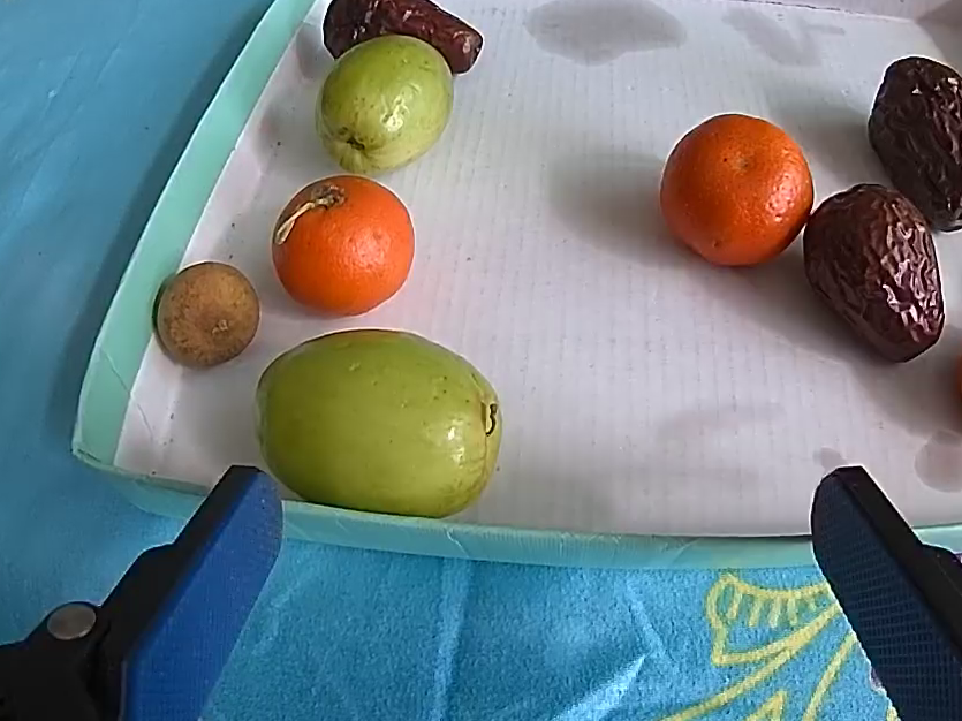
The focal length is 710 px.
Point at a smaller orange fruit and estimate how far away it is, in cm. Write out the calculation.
Position in the image: (343, 240)
Opposite edges: (271, 244), (413, 244)
Apparent size = 413 - 271 = 142 px
True size: about 3.5 cm
Depth = focal length * true size / apparent size = 710 * 3.5 / 142 = 17.5 cm
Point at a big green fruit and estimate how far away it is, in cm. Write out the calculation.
Position in the image: (381, 422)
Opposite edges: (368, 511), (386, 331)
Apparent size = sqrt((386 - 368)^2 + (511 - 331)^2) = 181 px
True size: about 3.5 cm
Depth = focal length * true size / apparent size = 710 * 3.5 / 181 = 13.7 cm
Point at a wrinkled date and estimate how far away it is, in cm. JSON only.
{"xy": [369, 10], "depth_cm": 22.1}
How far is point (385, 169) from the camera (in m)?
0.195
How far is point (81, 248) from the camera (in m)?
0.198
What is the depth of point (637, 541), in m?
0.115
